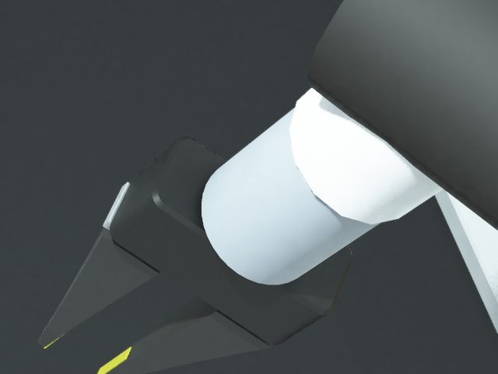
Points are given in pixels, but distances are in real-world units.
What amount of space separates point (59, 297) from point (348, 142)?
129.0 cm

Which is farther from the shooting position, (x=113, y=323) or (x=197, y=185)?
(x=113, y=323)

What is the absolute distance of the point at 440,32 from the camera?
62.6 centimetres

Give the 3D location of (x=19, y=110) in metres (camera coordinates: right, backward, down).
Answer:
(-0.235, -2.010, -0.078)

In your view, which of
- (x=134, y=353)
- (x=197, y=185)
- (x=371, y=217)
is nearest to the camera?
(x=371, y=217)

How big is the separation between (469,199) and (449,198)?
1.394 feet

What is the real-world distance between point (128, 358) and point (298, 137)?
218mm

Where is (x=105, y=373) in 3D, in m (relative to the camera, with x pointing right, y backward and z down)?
(-0.065, -0.898, 0.085)

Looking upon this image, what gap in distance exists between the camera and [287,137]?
2.321 feet

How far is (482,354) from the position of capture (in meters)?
1.931

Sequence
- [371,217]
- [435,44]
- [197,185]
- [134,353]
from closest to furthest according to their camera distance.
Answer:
[435,44], [371,217], [197,185], [134,353]

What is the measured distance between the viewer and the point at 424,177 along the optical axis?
26.40 inches

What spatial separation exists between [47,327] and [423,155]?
11.45 inches

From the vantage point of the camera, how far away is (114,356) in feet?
6.295

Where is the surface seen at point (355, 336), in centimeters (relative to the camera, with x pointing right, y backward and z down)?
(10.5, -193.4, 14.7)

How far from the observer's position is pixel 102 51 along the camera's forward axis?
2.038 metres

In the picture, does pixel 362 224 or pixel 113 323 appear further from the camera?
pixel 113 323

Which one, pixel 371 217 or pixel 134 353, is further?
pixel 134 353

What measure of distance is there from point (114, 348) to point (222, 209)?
3.916 ft

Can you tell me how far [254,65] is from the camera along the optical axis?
6.684ft

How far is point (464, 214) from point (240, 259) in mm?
336

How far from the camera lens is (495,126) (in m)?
0.621

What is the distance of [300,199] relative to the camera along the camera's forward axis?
0.707 m
